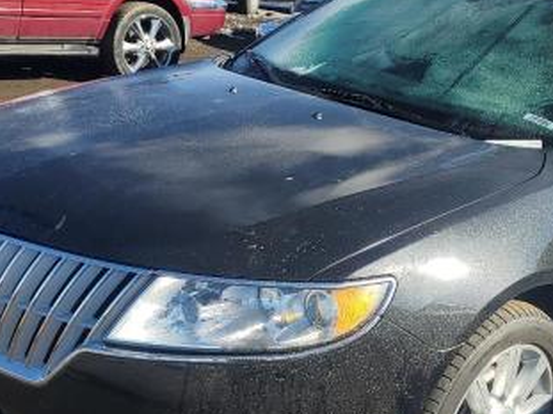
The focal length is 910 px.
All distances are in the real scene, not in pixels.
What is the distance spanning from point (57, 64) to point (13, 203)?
7860mm

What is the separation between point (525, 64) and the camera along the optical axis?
314 cm

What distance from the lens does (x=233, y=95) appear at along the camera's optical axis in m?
3.24

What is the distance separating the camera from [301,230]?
7.29 ft

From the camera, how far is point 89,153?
2.62m

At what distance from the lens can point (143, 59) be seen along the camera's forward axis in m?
9.10

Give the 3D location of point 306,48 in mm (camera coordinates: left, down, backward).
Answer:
(-124, -637, -3668)

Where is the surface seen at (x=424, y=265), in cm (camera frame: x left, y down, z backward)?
(-37, 15, -223)

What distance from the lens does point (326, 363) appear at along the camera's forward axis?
2088mm

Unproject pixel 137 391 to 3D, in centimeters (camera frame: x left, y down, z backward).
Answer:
(30, 41, -205)

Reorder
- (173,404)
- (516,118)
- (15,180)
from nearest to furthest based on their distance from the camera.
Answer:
(173,404) < (15,180) < (516,118)

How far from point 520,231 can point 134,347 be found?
3.57ft

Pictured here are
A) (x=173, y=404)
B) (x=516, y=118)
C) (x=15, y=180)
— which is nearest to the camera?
(x=173, y=404)

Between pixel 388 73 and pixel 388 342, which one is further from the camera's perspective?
pixel 388 73

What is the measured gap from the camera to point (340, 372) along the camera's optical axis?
6.90 ft

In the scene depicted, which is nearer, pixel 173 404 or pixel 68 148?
pixel 173 404

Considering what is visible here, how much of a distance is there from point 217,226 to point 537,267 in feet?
2.95

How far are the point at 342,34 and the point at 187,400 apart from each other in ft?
6.69

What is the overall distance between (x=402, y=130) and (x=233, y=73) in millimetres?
941

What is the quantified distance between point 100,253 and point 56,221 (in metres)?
0.18

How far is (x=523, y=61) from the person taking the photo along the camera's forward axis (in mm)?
3161

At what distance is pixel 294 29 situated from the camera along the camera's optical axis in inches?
155

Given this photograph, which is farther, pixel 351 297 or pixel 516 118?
pixel 516 118
